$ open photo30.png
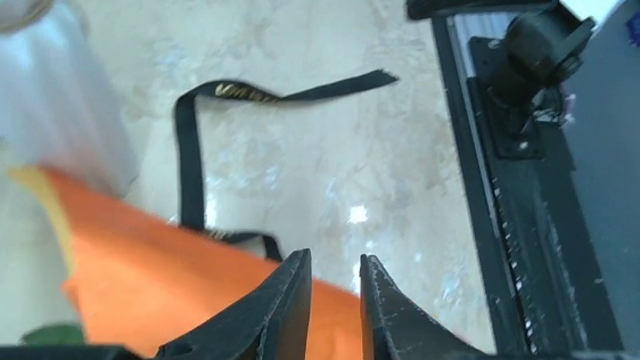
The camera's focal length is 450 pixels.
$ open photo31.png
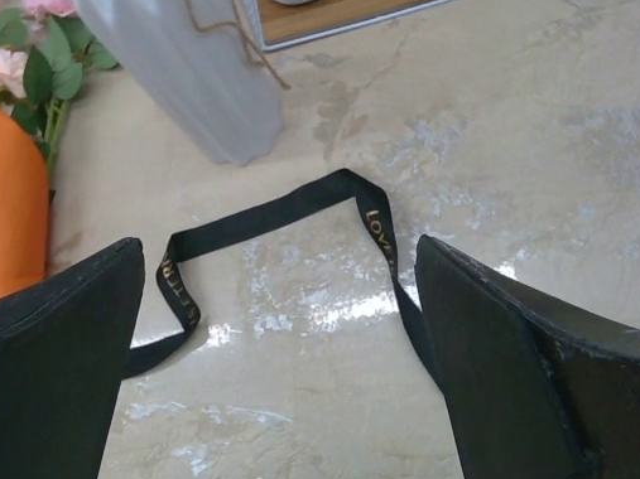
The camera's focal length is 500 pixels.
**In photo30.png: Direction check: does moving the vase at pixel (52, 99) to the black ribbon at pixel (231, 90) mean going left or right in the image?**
right

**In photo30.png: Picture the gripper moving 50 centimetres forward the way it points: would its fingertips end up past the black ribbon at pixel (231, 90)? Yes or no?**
yes

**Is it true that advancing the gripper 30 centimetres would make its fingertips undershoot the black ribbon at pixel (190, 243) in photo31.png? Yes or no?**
no

